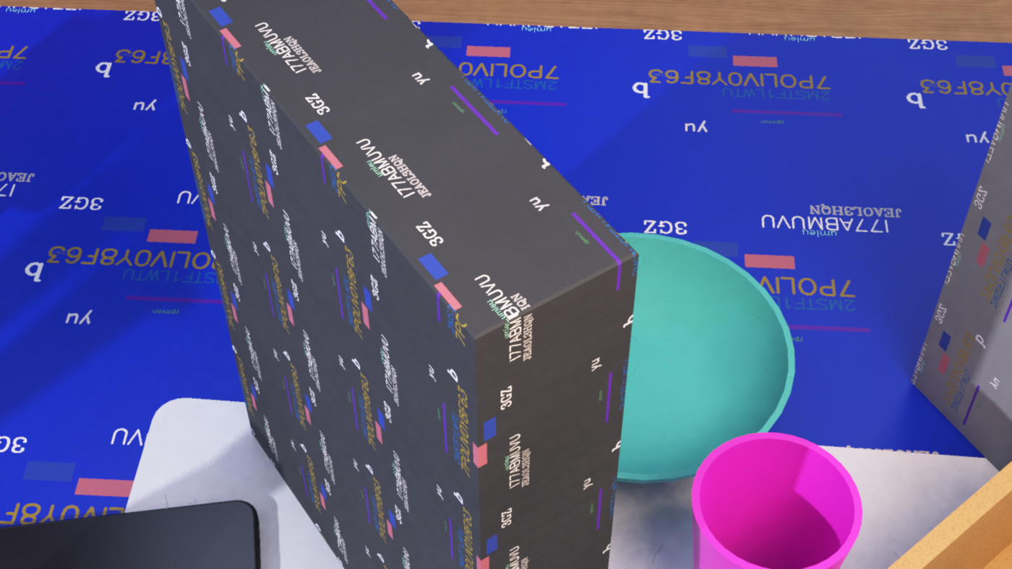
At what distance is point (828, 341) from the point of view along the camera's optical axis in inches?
29.62

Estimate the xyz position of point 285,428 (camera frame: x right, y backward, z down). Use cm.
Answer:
(-9.4, -64.5, 6.1)

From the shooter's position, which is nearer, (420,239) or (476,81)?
(420,239)

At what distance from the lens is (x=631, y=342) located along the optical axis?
747mm

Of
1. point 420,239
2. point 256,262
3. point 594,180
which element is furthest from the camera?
point 594,180

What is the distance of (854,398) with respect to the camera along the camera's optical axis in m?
0.73

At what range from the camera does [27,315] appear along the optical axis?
0.76m

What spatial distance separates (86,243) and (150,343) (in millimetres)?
80

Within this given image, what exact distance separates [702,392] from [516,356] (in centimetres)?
33.2

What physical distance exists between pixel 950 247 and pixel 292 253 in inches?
16.37

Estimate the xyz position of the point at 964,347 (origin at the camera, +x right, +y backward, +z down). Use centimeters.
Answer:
(20.7, -68.5, 2.9)

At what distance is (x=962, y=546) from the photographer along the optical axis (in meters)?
0.61

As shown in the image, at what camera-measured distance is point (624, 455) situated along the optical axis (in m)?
0.70

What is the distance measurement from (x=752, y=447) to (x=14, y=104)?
0.49 m

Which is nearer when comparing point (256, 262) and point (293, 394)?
point (256, 262)

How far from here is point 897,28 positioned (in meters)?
2.08

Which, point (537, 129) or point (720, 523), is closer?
point (720, 523)

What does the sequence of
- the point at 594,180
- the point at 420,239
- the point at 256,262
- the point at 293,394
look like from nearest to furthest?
the point at 420,239
the point at 256,262
the point at 293,394
the point at 594,180

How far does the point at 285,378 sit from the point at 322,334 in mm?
87

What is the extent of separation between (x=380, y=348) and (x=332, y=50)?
0.305ft

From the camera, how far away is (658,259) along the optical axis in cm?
75.0

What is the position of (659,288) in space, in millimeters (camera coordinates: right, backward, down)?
(76, -753, 2)

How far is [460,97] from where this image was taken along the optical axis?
45.1cm
